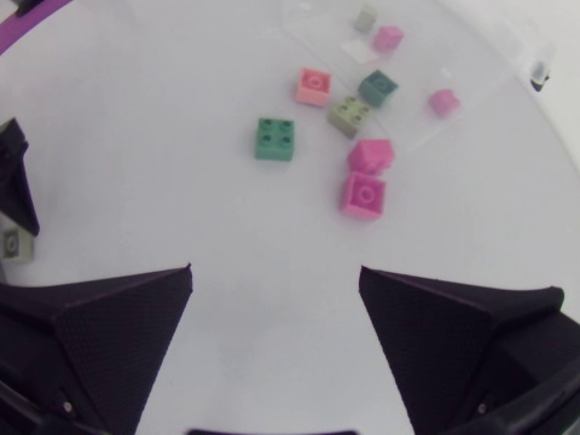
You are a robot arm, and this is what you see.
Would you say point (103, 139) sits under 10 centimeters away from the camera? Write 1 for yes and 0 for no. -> 0
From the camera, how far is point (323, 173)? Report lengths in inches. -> It's roughly 10.1 inches from the lens.
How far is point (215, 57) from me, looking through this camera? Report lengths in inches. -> The camera is 10.8 inches from point (215, 57).
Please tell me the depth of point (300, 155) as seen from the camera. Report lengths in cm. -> Roughly 25.7 centimeters.
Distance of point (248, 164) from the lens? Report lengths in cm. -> That's 24.8 centimeters.
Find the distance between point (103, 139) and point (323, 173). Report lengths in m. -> 0.234 meters or so.
